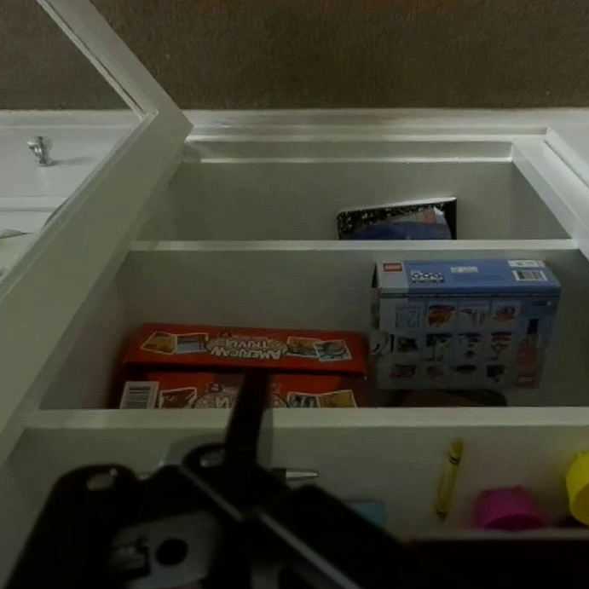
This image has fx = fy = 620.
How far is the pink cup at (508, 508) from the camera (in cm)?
47.2
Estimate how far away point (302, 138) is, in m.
0.974
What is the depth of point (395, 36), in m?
0.976
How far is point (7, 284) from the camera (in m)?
0.461
